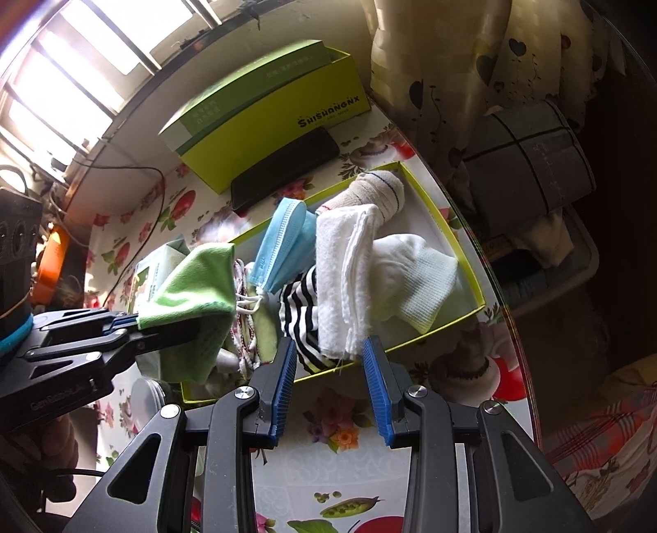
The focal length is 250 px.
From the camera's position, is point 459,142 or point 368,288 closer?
point 368,288

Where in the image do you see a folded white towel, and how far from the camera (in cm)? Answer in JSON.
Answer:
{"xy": [343, 275], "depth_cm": 16.3}

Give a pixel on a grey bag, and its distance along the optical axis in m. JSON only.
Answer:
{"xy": [529, 163], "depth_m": 0.330}

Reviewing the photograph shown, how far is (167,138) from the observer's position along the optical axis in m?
0.248

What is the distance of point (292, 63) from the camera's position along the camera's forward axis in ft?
0.731

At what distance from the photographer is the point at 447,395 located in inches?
6.29

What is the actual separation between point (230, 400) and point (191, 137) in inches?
13.11

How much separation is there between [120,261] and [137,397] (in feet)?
1.375

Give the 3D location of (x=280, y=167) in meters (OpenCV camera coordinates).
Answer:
(-0.064, -0.150, 0.311)

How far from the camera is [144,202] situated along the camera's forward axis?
1.660ft

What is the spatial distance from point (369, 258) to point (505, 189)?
1.301 feet

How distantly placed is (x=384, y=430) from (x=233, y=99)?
1.149ft

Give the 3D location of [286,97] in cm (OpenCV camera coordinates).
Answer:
(-5.4, -23.4, 26.2)

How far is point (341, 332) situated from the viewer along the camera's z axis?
0.530 ft

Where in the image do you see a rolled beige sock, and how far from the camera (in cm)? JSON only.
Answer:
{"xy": [378, 192], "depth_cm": 19.5}

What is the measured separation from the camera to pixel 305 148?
1.005 feet

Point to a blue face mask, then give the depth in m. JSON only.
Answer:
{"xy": [281, 241], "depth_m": 0.205}

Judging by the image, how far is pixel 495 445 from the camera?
48mm

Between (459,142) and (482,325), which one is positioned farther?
(459,142)

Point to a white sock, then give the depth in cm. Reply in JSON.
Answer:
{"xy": [415, 266], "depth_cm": 17.1}

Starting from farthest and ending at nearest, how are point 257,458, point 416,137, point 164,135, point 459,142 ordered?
point 416,137 > point 459,142 > point 164,135 > point 257,458

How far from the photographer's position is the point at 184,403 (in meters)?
0.230
